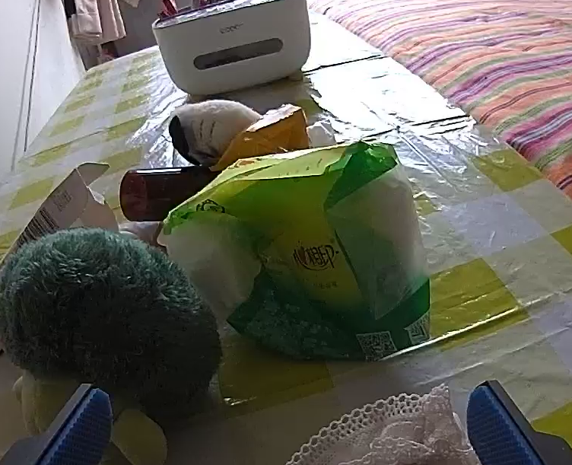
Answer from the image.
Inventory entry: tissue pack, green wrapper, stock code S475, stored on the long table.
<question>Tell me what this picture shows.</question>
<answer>A gripper faces a table holding a green plush toy, a green plastic package, a brown bottle, a black and white plush and a white container, with striped fabric off to the right.</answer>
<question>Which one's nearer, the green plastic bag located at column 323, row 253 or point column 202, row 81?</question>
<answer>the green plastic bag located at column 323, row 253</answer>
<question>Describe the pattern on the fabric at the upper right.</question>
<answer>It has multicoloured stripes, including pink, orange and purple.</answer>
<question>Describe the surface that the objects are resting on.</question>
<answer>They are on a long table covered with a shiny checked cloth.</answer>
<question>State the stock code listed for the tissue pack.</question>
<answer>The stock code is S475.</answer>
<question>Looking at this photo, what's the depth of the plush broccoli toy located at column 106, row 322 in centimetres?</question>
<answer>15.9 cm</answer>
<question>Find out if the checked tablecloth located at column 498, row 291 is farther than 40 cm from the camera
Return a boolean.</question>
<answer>false</answer>
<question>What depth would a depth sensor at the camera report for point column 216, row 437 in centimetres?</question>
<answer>20.9 cm</answer>
